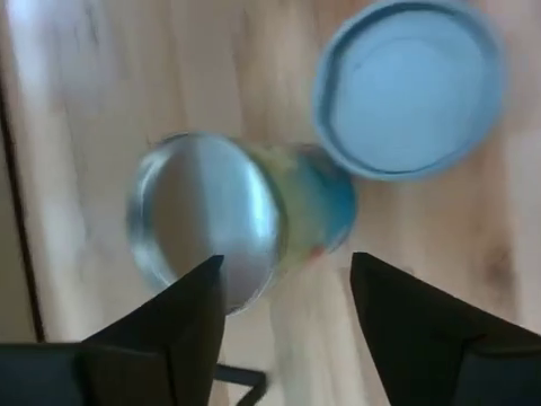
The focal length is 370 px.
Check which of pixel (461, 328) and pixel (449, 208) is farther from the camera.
pixel (449, 208)
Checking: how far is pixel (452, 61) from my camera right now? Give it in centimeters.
about 12.7 centimetres
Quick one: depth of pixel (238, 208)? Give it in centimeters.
about 11.9 centimetres
